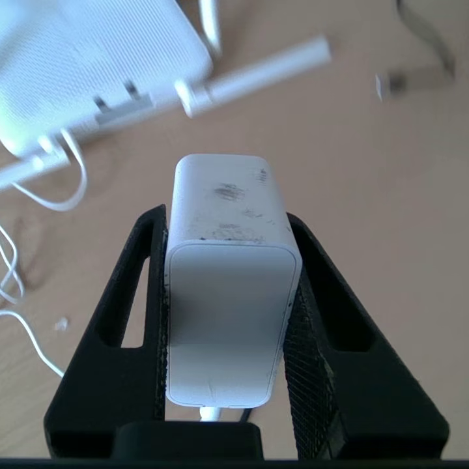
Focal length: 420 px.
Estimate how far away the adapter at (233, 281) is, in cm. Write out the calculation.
True size: about 3.0 cm
Opposite edges: (166, 281), (298, 281)
Size in the image = 298 - 166 = 132 px
Distance from the camera = focal length * true size / size in the image = 420 * 3.0 / 132 = 9.5 cm
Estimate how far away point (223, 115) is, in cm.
43.1
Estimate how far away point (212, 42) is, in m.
0.437
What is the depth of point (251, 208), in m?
0.103
